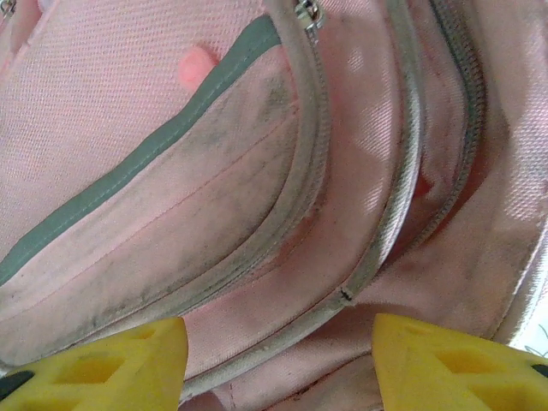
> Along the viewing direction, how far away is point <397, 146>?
9cm
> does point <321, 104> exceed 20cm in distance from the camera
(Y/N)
N
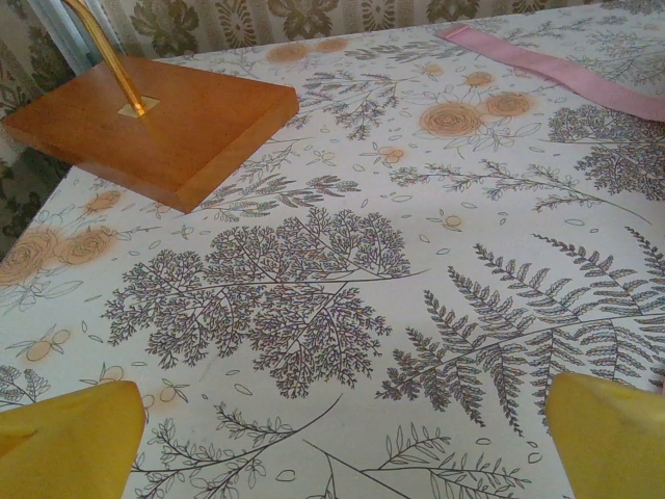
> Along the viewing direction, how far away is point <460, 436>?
15cm
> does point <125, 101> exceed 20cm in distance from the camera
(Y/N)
Y
